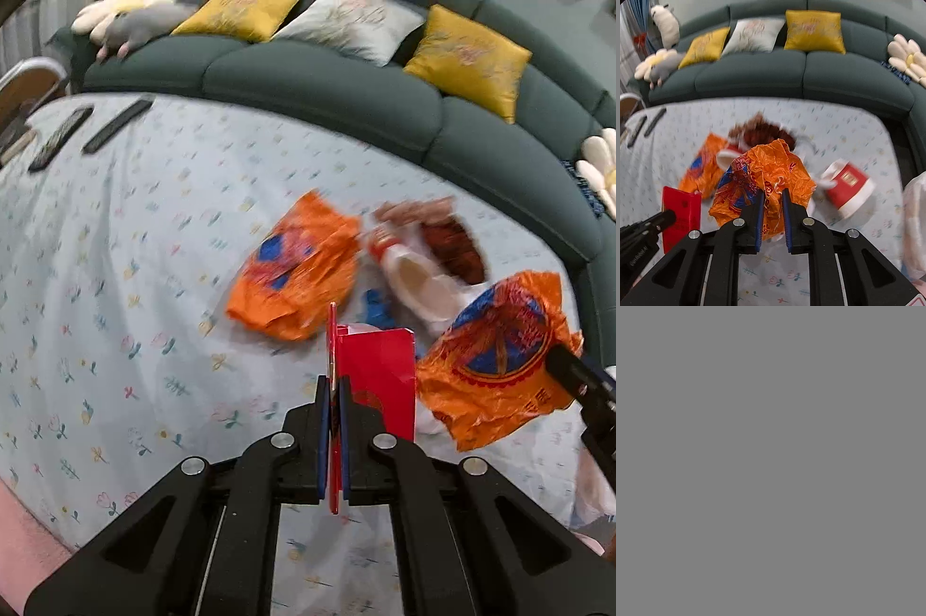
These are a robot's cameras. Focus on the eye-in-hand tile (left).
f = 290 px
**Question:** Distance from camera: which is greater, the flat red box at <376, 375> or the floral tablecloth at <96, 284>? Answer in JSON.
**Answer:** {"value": "floral tablecloth"}

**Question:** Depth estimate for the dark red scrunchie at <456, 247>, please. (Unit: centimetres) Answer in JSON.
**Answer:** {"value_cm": 22.5}

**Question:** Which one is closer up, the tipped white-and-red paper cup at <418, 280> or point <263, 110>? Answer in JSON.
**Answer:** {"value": "tipped white-and-red paper cup at <418, 280>"}

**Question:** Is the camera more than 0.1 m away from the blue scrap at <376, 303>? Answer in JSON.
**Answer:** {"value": true}

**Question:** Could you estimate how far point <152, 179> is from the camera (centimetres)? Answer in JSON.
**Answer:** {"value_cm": 29.2}

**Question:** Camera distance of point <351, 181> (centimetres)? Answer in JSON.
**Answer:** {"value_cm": 33.9}

